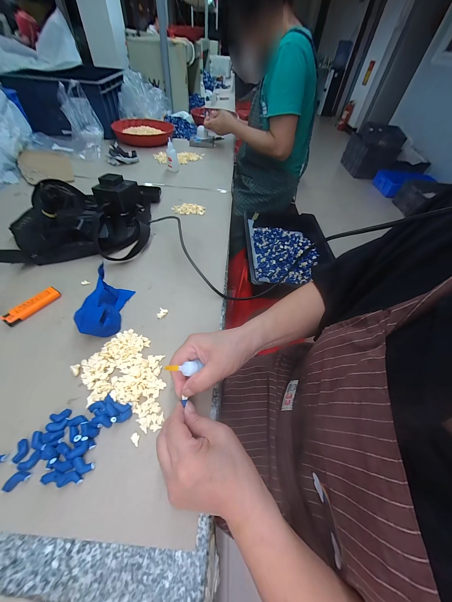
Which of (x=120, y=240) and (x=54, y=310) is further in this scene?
(x=120, y=240)

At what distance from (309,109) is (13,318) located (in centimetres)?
105.5

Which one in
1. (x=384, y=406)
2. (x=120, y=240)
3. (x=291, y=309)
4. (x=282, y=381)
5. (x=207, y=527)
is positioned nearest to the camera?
(x=384, y=406)

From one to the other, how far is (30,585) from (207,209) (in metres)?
0.65

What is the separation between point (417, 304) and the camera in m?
0.17

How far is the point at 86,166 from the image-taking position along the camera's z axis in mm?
771

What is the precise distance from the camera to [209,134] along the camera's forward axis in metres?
0.96

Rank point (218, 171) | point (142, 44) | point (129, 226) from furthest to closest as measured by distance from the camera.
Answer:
point (142, 44) → point (218, 171) → point (129, 226)

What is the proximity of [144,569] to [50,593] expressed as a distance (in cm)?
7.4

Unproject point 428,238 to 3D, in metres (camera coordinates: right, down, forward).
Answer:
(0.188, -0.058, 0.201)

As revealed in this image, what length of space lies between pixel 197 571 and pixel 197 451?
108mm

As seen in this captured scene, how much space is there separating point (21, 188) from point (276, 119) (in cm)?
81.2

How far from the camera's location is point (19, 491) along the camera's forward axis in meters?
0.22

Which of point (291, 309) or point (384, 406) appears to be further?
point (291, 309)

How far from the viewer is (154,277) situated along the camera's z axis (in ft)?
1.37

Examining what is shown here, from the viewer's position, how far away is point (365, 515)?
0.16m

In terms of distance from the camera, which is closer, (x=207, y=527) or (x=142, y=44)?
(x=207, y=527)

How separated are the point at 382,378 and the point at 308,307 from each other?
0.16m

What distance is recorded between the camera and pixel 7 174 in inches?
26.20

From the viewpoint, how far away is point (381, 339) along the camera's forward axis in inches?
7.45

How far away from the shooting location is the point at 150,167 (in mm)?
792

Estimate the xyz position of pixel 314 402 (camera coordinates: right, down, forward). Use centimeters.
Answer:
(9.8, 11.3, 24.1)

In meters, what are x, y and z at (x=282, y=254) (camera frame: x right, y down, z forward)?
(0.210, -0.175, 0.808)
